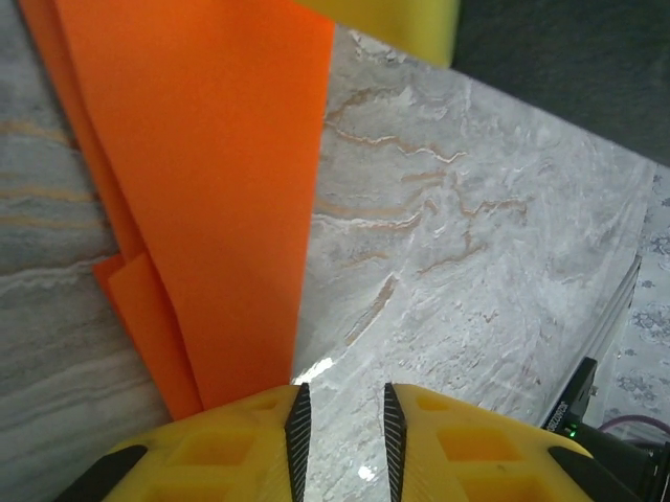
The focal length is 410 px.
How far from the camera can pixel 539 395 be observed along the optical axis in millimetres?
291

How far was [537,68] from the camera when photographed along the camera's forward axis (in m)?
0.043

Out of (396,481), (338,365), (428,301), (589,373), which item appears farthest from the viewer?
(589,373)

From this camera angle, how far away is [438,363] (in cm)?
15.3

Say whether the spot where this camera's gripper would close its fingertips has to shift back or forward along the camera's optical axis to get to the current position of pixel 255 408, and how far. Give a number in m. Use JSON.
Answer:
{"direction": "back", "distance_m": 0.017}

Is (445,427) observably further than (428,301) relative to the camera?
No

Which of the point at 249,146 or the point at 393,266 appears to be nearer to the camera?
the point at 249,146

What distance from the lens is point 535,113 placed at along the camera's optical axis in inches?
6.45

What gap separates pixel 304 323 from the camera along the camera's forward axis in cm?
9.5

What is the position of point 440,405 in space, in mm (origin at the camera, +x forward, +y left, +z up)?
(77, -19, -29)

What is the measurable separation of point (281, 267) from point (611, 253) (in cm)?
38.1

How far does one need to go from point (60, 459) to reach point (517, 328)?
20.5cm

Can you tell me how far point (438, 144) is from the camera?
11.7cm

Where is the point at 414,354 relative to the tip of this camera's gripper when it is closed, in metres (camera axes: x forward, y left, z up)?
(0.045, -0.023, 0.001)

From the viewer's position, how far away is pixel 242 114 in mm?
69

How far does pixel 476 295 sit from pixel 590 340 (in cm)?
30.6

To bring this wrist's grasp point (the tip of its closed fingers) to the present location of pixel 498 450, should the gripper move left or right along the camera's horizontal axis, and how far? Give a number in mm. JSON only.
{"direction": "right", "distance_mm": 24}

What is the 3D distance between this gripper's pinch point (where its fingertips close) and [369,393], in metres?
0.032

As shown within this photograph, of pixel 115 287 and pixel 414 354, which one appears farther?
pixel 414 354

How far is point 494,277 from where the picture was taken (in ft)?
0.571

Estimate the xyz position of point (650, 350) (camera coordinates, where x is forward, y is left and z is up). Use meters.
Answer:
(0.570, -0.436, -0.139)

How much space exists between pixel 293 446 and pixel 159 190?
4.8 centimetres

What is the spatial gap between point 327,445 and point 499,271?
106 millimetres

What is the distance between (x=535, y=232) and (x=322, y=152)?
0.149 m

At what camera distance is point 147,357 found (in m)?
0.068

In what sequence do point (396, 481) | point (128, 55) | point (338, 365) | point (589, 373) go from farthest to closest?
point (589, 373)
point (338, 365)
point (396, 481)
point (128, 55)

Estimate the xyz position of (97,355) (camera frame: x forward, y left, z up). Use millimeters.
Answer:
(63, 37, -16)
